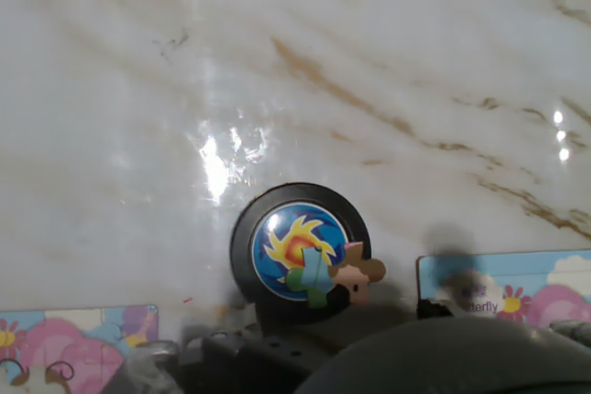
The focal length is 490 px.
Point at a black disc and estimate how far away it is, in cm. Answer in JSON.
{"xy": [300, 223], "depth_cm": 25.1}
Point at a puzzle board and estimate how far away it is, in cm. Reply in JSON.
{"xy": [39, 350], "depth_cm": 27.1}
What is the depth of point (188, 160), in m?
0.282
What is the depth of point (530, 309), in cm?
28.1
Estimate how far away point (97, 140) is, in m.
0.281
